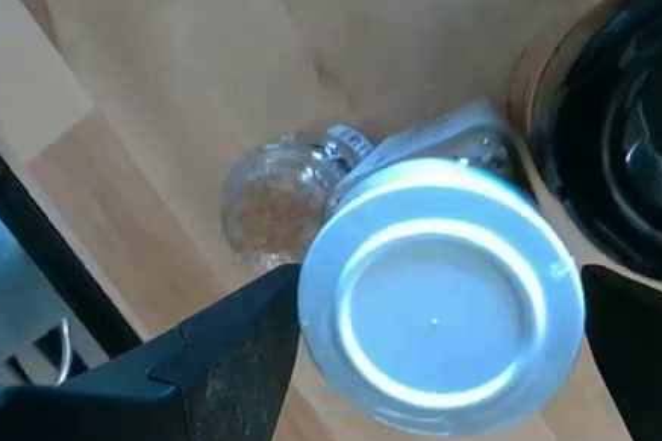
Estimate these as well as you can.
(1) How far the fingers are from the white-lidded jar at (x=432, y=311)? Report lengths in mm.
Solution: 25
